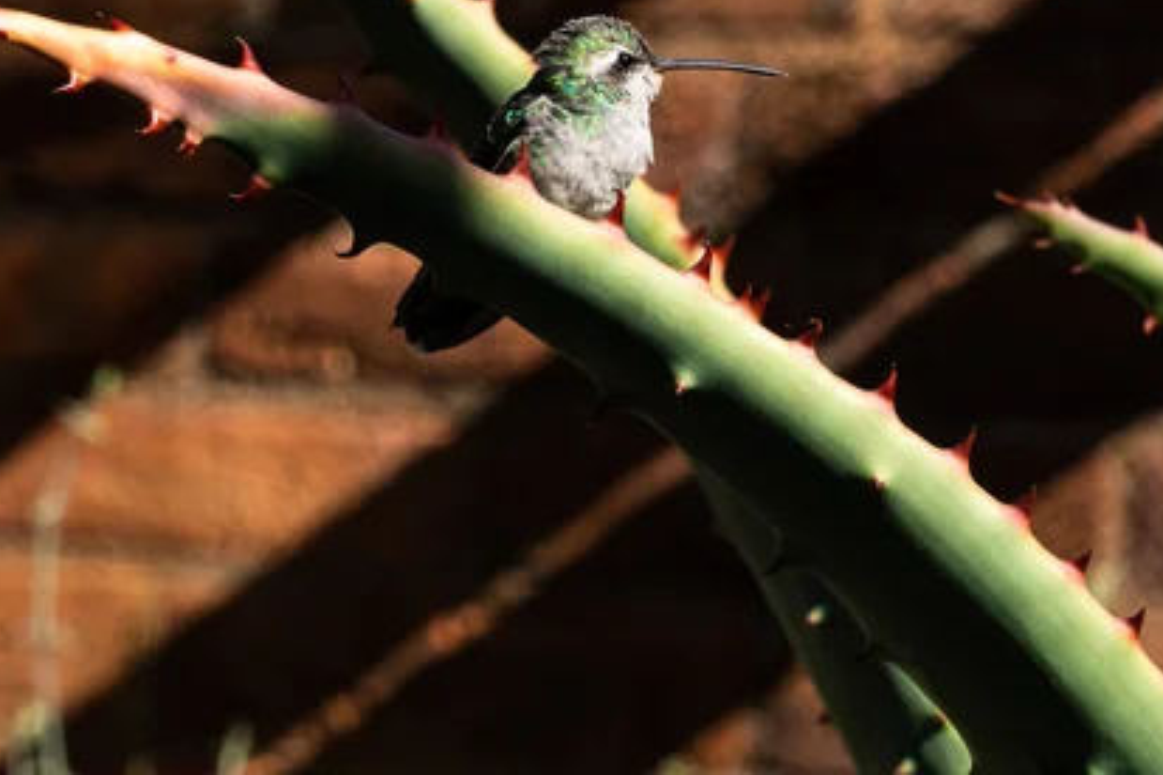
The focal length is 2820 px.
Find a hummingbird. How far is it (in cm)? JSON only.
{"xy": [561, 147], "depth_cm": 49.8}
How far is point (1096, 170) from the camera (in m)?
0.693
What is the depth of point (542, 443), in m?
0.721
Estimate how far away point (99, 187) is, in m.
0.728
